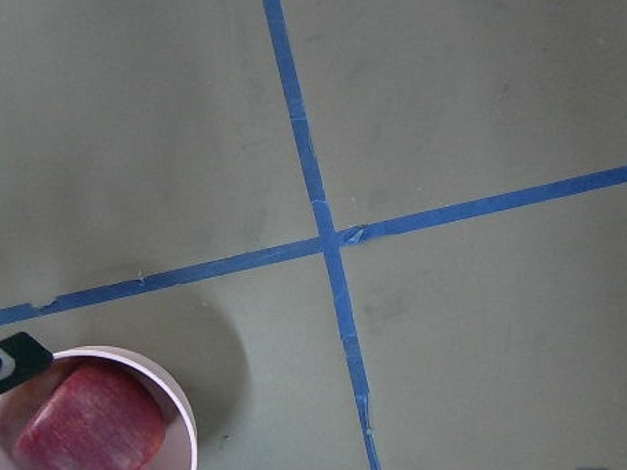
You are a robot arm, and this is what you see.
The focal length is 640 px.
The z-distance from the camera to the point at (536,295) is 39 cm.
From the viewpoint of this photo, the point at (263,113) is 38 cm away.
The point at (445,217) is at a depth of 39 cm.
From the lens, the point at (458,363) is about 40 cm away.
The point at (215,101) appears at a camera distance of 38 cm.
